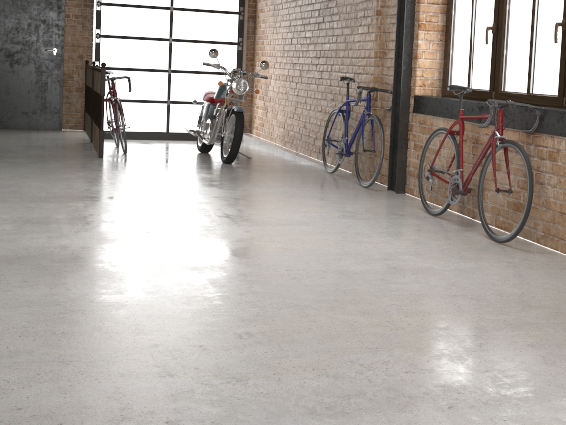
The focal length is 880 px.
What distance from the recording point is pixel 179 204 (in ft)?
23.0

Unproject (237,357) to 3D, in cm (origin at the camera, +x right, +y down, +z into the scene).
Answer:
(-17, 55, 346)

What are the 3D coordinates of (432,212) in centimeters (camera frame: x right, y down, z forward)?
(117, 0, 689)

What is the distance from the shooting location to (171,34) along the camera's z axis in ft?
44.3

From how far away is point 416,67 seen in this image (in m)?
7.78

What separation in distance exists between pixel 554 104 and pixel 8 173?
16.5ft

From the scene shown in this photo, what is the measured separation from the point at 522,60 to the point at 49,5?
8470mm

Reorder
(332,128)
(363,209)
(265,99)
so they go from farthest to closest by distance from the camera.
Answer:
(265,99) > (332,128) > (363,209)

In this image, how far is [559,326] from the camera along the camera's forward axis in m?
3.98

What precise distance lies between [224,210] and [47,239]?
1.62m

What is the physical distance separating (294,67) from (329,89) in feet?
5.03

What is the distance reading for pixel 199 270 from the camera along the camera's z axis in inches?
191

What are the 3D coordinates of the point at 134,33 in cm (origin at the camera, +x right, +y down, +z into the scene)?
(-224, -271, 1336)

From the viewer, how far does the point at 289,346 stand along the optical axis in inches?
142

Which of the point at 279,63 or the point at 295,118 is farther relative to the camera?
the point at 279,63

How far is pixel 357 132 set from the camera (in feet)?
28.4

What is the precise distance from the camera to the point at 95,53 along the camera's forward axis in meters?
13.3

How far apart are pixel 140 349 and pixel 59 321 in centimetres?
52

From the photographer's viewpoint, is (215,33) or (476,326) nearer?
(476,326)

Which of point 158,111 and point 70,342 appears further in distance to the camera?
point 158,111

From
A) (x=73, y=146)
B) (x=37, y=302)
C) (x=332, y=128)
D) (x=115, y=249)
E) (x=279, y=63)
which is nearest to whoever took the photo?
(x=37, y=302)

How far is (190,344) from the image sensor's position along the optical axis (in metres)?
3.60

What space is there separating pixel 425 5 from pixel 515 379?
507cm
